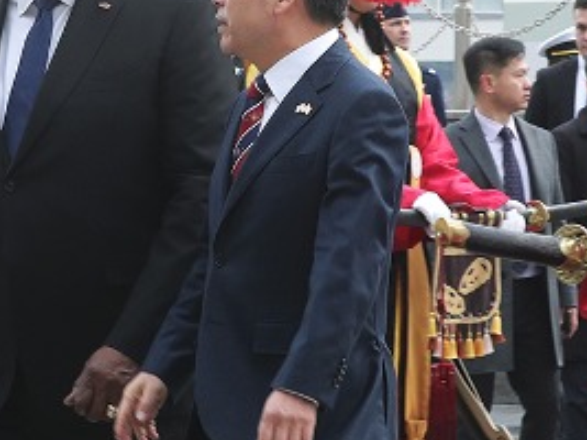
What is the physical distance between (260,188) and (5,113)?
782 mm

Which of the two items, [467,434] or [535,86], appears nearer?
[467,434]

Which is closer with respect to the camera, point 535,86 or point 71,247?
point 71,247

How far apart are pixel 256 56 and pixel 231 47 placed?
0.06 metres

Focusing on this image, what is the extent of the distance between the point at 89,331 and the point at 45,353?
4.1 inches

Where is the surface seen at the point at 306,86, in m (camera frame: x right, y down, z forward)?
(0.03, -0.26, 4.84)

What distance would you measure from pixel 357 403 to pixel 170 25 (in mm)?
1072

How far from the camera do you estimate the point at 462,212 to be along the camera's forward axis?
6.87 m

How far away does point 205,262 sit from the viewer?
4944 mm

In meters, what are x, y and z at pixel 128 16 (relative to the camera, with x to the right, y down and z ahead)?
(-0.35, -0.44, 5.32)

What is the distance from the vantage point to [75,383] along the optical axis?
201 inches

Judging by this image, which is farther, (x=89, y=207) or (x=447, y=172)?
(x=447, y=172)

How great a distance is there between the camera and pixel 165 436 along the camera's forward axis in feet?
17.0

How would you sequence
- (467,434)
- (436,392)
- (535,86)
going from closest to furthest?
(436,392) → (467,434) → (535,86)

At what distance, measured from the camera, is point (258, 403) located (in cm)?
466

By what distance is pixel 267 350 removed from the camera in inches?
184

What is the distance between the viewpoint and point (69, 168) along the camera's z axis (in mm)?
5201

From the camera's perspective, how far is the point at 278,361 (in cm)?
470

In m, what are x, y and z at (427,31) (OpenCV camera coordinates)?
(1.34, -1.87, 24.76)

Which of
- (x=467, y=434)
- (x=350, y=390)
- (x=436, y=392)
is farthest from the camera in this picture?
(x=467, y=434)

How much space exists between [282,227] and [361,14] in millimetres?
2273

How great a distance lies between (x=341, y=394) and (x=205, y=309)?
0.33 meters

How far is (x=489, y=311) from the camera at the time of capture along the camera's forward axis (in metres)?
8.07
